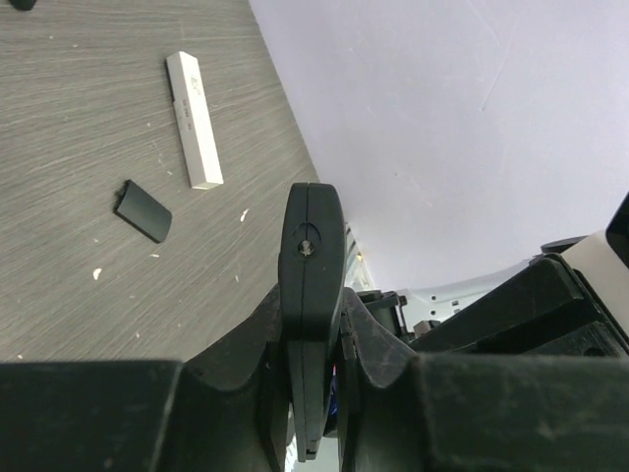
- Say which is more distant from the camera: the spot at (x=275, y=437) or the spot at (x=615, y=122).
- the spot at (x=615, y=122)
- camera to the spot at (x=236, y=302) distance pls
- approx. 19.5 inches
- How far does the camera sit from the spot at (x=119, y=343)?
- approx. 13.6 inches
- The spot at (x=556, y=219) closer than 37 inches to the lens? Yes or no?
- yes
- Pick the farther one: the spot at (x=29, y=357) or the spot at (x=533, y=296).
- the spot at (x=29, y=357)
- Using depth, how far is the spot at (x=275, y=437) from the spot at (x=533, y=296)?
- approx. 5.7 inches
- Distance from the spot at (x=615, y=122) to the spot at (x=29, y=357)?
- approx. 32.1 inches
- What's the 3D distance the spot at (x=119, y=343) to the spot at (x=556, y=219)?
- approx. 28.6 inches
